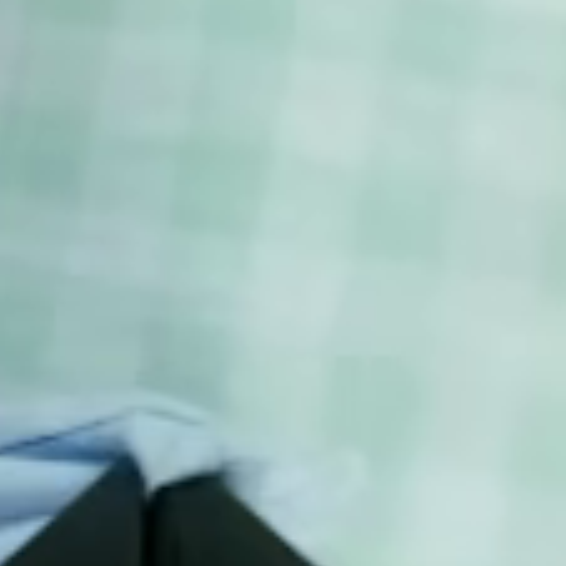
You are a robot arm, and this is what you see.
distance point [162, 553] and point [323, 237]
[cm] 33.0
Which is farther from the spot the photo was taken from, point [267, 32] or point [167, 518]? point [267, 32]
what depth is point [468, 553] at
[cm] 49.0
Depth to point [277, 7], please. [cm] 52.3
